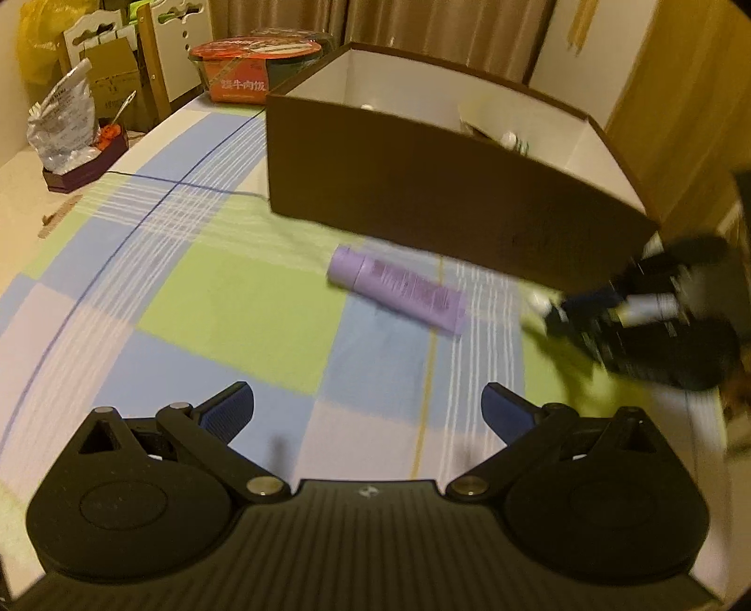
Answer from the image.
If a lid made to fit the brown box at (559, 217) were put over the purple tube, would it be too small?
no
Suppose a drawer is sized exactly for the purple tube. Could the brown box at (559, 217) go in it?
no
